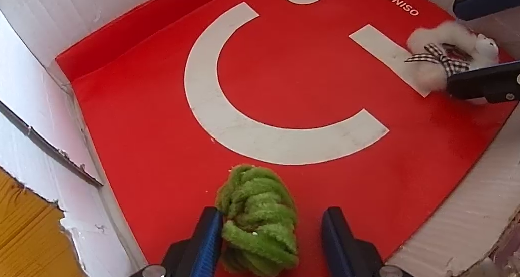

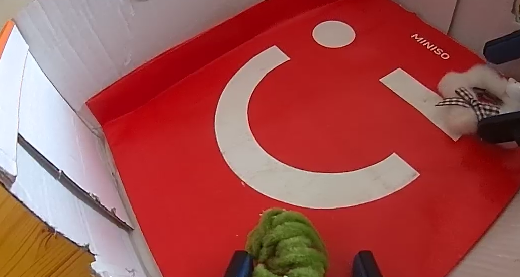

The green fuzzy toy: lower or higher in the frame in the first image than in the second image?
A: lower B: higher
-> B
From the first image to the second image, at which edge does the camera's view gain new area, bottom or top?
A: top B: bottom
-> A
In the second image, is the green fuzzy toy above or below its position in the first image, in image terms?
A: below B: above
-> A
